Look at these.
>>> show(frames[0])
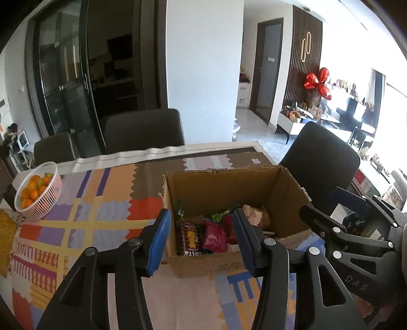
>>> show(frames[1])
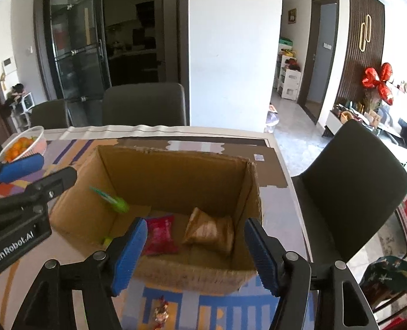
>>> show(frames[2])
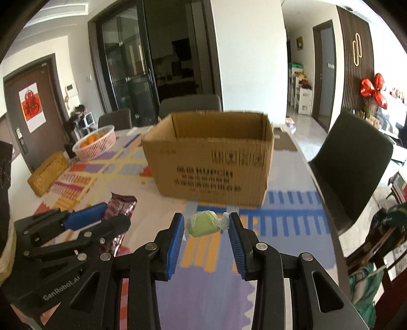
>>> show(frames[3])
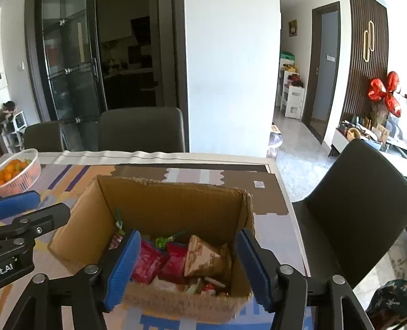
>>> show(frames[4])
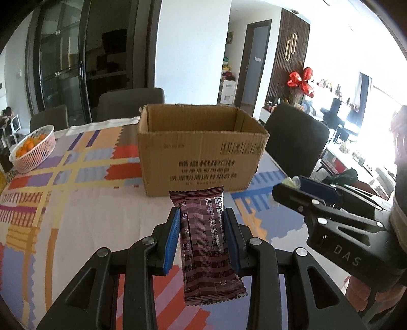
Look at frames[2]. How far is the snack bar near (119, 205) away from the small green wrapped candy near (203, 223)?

approx. 90 mm

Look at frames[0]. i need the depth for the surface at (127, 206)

approx. 383 mm

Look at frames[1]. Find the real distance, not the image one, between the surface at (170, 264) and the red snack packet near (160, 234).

approx. 154 mm

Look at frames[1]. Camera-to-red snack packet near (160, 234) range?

approx. 271 mm

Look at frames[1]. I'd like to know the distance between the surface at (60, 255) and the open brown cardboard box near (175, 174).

approx. 288 mm

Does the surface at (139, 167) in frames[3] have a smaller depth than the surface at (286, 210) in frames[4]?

no

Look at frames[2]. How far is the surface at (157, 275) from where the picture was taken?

approx. 61 mm

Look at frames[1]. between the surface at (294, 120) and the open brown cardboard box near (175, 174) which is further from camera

the surface at (294, 120)

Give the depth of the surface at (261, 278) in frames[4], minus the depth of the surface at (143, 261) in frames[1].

-85 mm

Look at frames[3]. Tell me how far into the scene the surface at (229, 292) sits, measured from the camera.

approx. 248 mm

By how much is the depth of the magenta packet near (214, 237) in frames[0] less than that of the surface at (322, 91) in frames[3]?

2357 mm

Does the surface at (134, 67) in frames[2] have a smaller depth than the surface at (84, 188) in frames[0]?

no

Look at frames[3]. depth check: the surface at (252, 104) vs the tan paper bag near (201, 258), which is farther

the surface at (252, 104)

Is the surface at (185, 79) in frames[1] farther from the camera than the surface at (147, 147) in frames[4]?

yes

